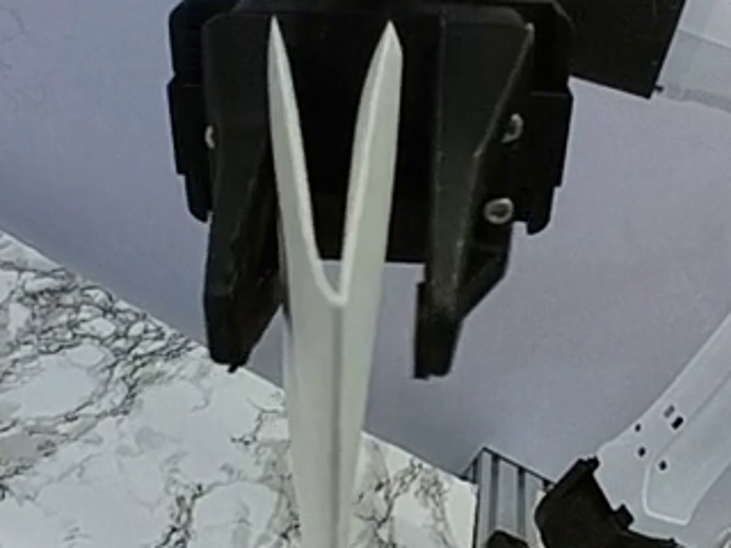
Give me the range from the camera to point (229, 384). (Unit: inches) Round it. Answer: 24
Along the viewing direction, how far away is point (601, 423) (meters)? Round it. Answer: 0.70
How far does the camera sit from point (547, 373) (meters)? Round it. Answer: 0.69
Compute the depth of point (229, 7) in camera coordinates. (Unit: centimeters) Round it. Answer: 18
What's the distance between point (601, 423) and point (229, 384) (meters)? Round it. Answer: 0.35
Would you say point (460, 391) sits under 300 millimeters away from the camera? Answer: nope
